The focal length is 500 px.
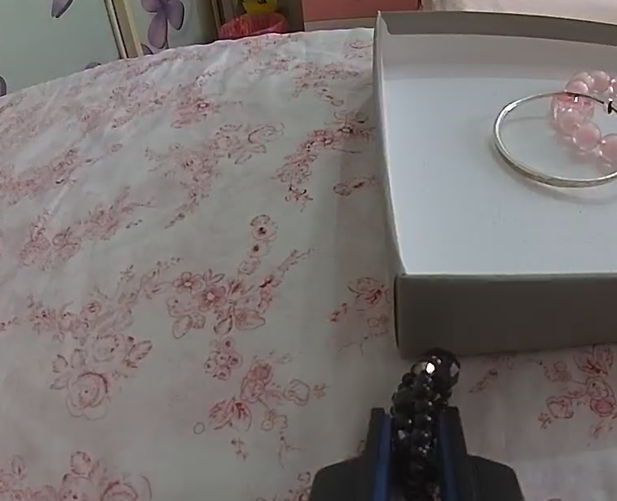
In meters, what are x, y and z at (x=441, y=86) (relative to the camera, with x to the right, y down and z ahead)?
(0.067, -0.090, 0.250)

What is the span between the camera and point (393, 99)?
0.24 meters

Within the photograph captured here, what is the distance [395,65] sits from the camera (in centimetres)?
26.7

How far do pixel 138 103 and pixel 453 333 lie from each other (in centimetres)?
25.7

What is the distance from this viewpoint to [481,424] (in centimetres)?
11.9

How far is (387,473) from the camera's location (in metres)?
0.09

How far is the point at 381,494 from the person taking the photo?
7.9 cm

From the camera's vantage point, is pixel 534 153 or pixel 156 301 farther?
pixel 534 153

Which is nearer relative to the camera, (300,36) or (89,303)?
(89,303)

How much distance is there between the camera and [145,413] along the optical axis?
0.14 meters

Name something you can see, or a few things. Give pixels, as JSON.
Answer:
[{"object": "black bead bracelet", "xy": [426, 417]}]

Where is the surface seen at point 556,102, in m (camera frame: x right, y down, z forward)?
(0.118, -0.077, 0.215)

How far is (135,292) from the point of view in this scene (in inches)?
6.91

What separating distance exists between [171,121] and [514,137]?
182 millimetres

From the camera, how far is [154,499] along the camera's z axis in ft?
0.39

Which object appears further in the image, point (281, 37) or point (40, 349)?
point (281, 37)

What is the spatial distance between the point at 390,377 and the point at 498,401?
0.03 metres

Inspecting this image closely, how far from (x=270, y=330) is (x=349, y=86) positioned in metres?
0.16
